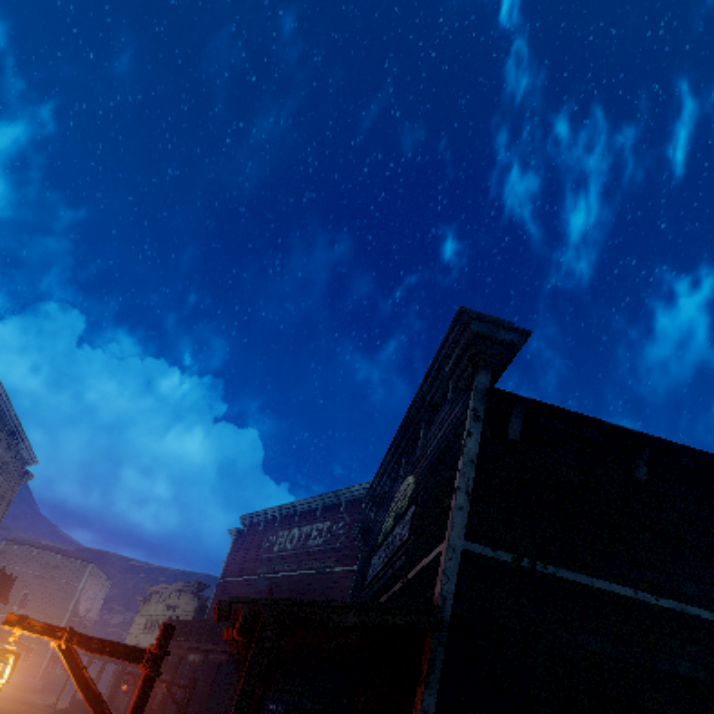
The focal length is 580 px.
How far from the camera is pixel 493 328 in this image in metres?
8.05

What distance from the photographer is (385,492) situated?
47.9 ft

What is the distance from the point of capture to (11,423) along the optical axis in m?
29.5

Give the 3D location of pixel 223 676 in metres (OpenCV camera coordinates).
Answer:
(-6.51, 15.68, 26.57)

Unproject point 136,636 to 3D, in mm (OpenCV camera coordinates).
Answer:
(-15009, 19183, 37563)

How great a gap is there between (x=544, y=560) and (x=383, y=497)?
850cm

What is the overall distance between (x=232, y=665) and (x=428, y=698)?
2478cm

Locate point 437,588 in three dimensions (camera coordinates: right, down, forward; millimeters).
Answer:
(937, 2693, 6385)

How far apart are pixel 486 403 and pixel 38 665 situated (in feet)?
178

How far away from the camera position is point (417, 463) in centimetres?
1099

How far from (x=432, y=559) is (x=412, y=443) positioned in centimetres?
497

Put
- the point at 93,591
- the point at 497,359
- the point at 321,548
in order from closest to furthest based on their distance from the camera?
the point at 497,359 → the point at 321,548 → the point at 93,591

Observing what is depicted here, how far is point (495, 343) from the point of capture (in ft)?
26.4

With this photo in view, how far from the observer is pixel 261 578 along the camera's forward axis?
94.8 ft

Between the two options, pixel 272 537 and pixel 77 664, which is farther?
pixel 272 537

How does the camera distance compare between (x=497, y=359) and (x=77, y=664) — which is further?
(x=497, y=359)

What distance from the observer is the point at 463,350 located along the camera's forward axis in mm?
8363

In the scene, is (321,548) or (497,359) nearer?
(497,359)

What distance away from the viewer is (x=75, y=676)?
5.71 meters

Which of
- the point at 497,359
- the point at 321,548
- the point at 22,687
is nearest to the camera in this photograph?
the point at 497,359

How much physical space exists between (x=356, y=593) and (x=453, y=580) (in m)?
9.01

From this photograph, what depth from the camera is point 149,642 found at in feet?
116

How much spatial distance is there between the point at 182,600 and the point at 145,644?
4328 millimetres
